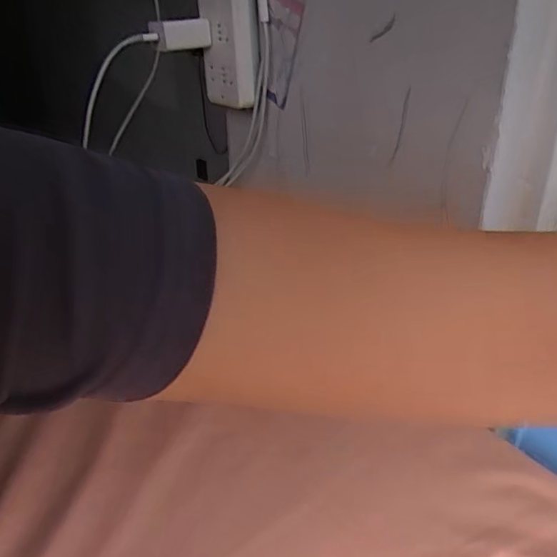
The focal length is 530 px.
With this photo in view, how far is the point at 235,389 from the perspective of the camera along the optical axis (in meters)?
0.19

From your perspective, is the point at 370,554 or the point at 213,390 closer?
the point at 213,390

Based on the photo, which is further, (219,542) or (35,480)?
(35,480)

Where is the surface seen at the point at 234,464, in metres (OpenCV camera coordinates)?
(-0.036, 0.153, 0.438)

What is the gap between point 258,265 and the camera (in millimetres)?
181

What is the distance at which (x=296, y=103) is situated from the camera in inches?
20.24

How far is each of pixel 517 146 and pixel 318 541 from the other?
0.32m

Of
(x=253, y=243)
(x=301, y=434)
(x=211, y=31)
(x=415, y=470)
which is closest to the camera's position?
(x=253, y=243)

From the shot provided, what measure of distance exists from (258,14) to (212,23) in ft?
0.20

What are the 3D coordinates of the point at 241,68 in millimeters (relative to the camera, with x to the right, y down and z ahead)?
(-36, -207, 526)

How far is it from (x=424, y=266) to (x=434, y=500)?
27.9 cm

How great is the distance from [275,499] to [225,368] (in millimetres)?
269

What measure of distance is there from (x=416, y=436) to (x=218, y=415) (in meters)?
0.17

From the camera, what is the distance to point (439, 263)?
188mm

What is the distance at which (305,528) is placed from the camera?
0.39 metres

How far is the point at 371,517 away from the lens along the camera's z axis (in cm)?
39.4

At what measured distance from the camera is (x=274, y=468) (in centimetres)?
43.8

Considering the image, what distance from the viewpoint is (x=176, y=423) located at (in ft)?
1.56

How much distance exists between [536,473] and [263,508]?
8.47 inches

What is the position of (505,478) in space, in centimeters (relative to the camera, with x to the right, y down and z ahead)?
(17.5, 15.4, 41.2)

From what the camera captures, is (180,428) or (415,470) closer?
(415,470)

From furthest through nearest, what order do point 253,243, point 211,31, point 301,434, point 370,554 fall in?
1. point 211,31
2. point 301,434
3. point 370,554
4. point 253,243

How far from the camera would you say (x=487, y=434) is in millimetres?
441
